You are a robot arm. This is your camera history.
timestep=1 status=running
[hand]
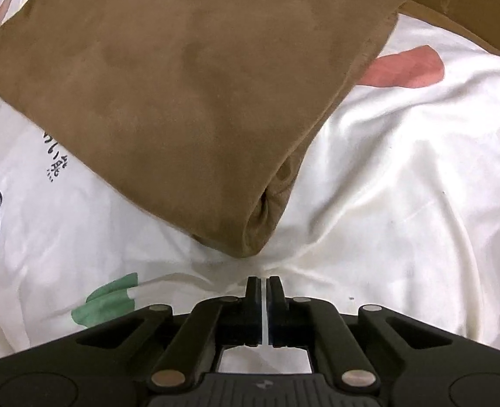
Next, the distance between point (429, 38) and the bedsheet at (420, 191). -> Around 15.9 centimeters, point to point.
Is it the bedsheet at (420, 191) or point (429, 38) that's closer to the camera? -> The closer one is the bedsheet at (420, 191).
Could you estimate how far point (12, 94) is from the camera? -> Depth: 32.6 centimeters.
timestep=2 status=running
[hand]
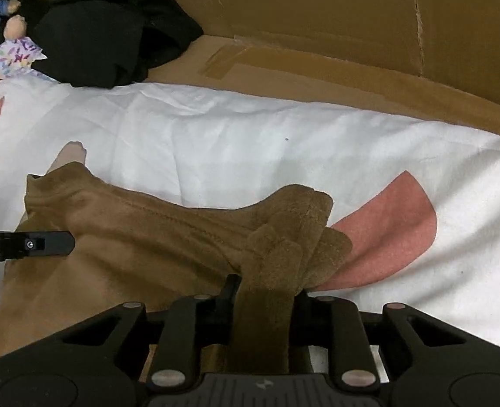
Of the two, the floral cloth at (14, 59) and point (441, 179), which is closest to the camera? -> Point (441, 179) is closer to the camera.
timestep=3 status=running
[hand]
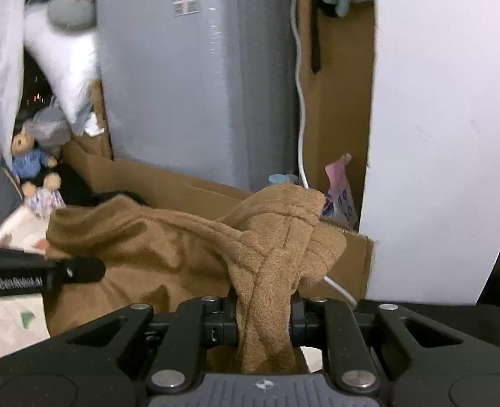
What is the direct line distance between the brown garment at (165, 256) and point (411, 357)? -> Estimated: 12.8 centimeters.
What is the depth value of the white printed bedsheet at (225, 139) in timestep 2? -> The white printed bedsheet at (225, 139) in timestep 2 sits about 22.2 centimeters away.
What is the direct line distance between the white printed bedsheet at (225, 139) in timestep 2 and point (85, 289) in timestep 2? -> I get 13.4 centimeters.
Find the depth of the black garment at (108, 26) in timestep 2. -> 30.7 centimeters from the camera.
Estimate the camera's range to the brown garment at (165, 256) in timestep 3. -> Maybe 16.0 centimeters.
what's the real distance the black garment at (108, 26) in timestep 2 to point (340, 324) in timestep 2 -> ~37.6 centimeters
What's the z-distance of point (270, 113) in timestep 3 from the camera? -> The depth is 79.5 centimeters.
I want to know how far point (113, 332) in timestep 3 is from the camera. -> Estimated at 7.7 centimeters.
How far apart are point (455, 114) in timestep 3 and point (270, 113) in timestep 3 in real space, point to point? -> My estimate is 51.0 centimeters.
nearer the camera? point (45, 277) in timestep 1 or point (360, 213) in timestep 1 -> Going with point (360, 213) in timestep 1.
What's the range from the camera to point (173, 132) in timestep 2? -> Depth: 24.6 centimeters.
